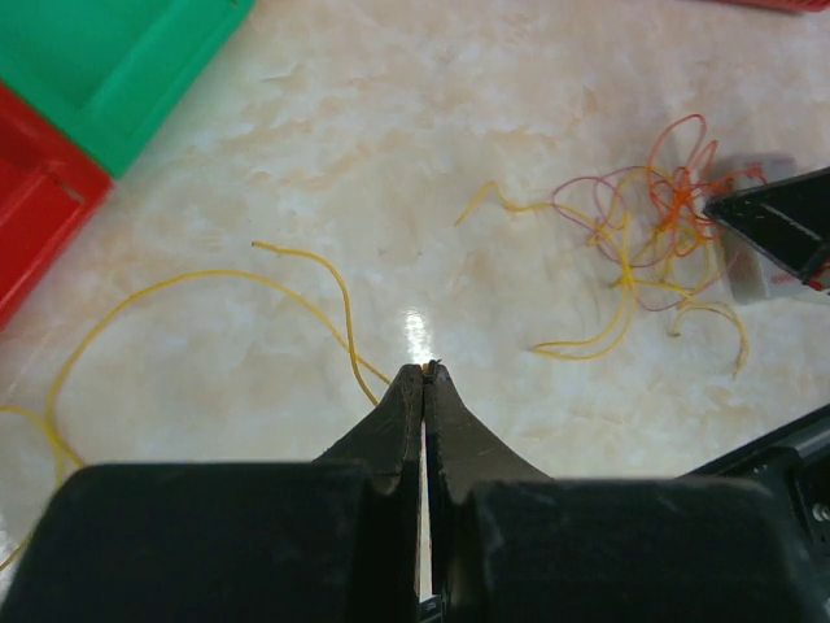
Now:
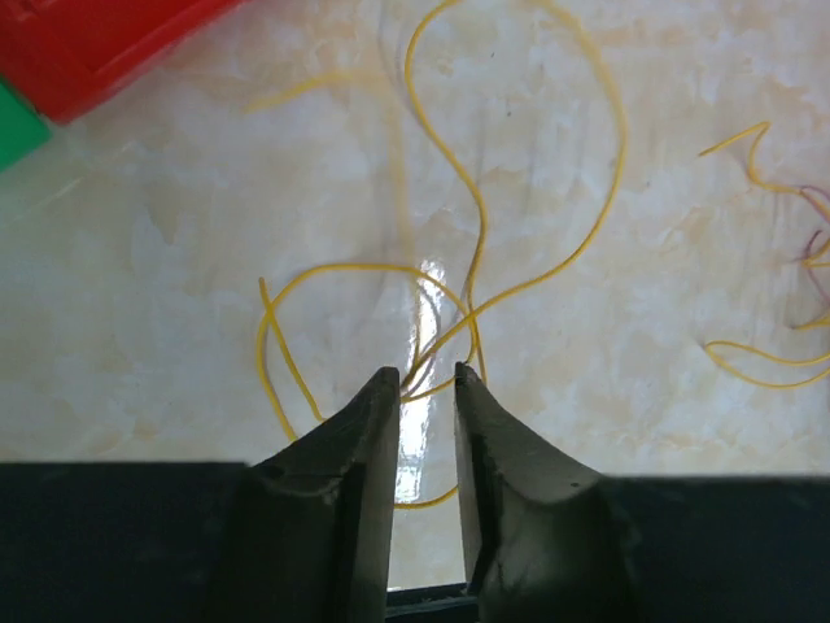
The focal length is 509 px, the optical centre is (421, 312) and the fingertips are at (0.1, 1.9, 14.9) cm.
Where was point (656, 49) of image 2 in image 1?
[383, 156]
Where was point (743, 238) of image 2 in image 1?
[524, 255]
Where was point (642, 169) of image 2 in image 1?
[410, 245]
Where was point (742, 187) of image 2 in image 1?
[506, 219]
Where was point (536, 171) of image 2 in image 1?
[319, 286]
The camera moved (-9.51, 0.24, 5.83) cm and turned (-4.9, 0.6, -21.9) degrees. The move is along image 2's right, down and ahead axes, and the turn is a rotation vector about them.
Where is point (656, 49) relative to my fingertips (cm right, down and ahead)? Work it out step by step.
Same point in image 1: (383, 156)
Lens distortion: small
Without the rotation = (383, 156) rotated by (4.9, -0.6, 21.9) degrees = (448, 104)
Shift in x = 448 - 656 = -208 px
Pixels from centre = 448 - 421 = 27 px
Depth = (focal length · move right - pixels from centre · move ahead) / shift = (509 · (-9.51) - 27 · 5.83) / (-208) = (-4840.59 - 157.41) / (-208) = -4998 / (-208) = 24.0 cm
Right of the camera ≈ 11.3 cm
Down from the camera ≈ -12.6 cm
Offset = (right, down, depth) - fingertips = (11.3, -12.6, 24.0) - (0.1, 1.9, 14.9) = (11.2, -14.5, 9.1) cm
Is that point where the fingertips would close? no
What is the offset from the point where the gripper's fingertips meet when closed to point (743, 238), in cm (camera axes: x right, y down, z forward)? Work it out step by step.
Same point in image 1: (524, 255)
Lens distortion: small
Without the rotation = (524, 255) rotated by (4.9, -0.6, 21.9) degrees = (542, 254)
Shift in x = 542 - 743 = -201 px
Pixels from centre = 542 - 421 = 121 px
Depth = (focal length · move right - pixels from centre · move ahead) / shift = (509 · (-9.51) - 121 · 5.83) / (-201) = (-4840.59 - 705.43) / (-201) = -5546.02 / (-201) = 27.6 cm
Right of the camera ≈ 17.7 cm
Down from the camera ≈ -4.1 cm
Offset = (right, down, depth) - fingertips = (17.7, -4.1, 27.6) - (0.1, 1.9, 14.9) = (17.6, -6.0, 12.7) cm
Is that point where the fingertips would close? no
